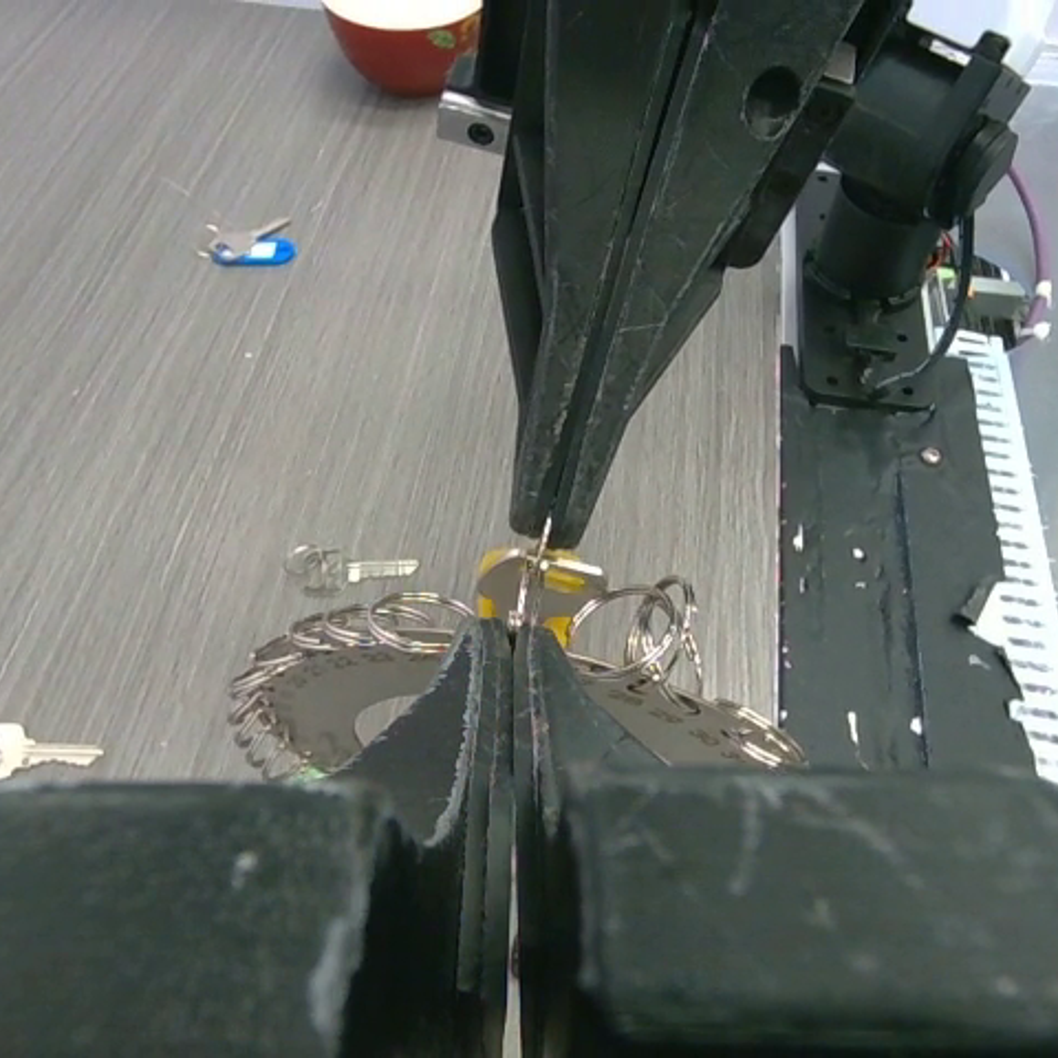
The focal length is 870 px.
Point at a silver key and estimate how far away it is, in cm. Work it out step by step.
Position in the image: (322, 571)
Edge pixels: (287, 569), (417, 569)
Size in pixels = 417 - 287 = 130 px
Real size ~ 6.0 cm
Depth = focal length * real size / size in pixels = 870 * 6.0 / 130 = 40.2 cm
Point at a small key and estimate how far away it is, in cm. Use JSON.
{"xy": [1, 750], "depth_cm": 34.7}
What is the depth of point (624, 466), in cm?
43.6
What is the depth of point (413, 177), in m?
0.560
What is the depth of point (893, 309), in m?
0.485
